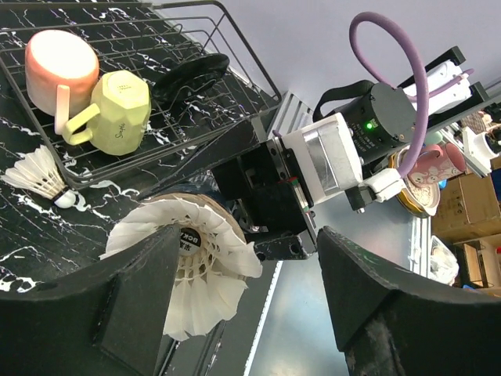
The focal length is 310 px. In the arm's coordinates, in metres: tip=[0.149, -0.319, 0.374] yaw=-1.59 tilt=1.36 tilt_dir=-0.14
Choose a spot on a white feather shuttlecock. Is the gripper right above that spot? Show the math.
White feather shuttlecock: pixel (205, 270)
Where the gripper would land: (241, 233)
Gap right in the picture ≈ -0.008 m
Gap up in the picture ≈ -0.015 m
Picture right, in the arm's axes = (cos(yaw), sin(yaw)) = (cos(-1.59), sin(-1.59)) = (-0.019, -1.000)
Picture up, in the arm's axes = (-sin(yaw), cos(yaw)) = (1.000, -0.019)
Move = gap right × picture right + gap up × picture up = -0.008 × (-0.019, -1.000) + (-0.015) × (1.000, -0.019) = (-0.015, 0.008) m
New position = tip + move = (0.149, -0.319) + (-0.015, 0.008) = (0.134, -0.311) m
Length of the move = √((-0.015)² + 0.008²) = 0.017 m
Lined up (within 0.02 m)? 0.017 < 0.02, so yes
